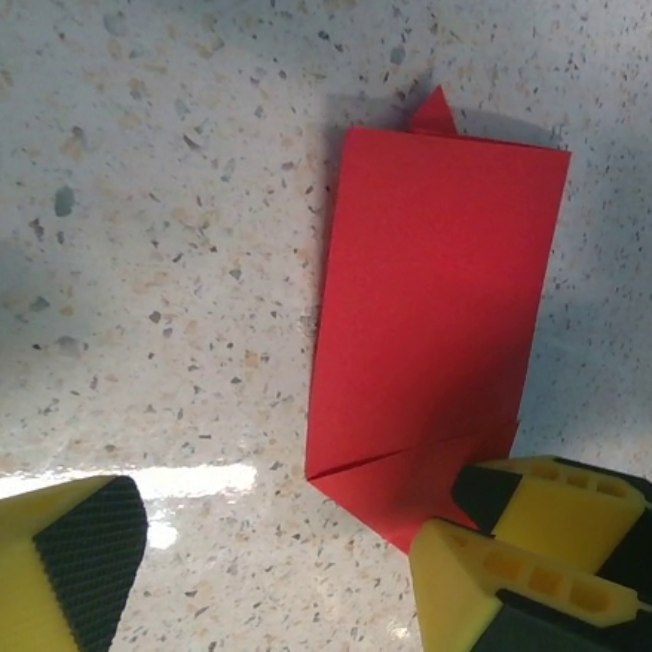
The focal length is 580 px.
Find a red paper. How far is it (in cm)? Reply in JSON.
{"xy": [444, 217], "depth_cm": 16.7}
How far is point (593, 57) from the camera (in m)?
0.20
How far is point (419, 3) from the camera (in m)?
0.15
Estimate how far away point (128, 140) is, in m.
0.11
